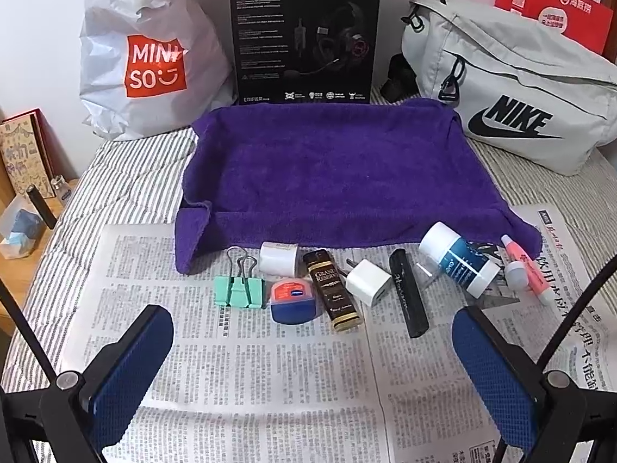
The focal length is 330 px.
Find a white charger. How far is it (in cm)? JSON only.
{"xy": [368, 282], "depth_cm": 26.5}
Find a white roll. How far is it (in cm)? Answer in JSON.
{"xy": [279, 258], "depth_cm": 28.0}
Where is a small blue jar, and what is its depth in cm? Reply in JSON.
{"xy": [295, 301], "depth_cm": 25.7}
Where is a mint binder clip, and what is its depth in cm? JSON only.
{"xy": [239, 290], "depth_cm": 27.2}
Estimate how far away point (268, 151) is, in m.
0.419
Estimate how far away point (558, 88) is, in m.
0.352
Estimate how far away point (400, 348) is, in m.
0.247
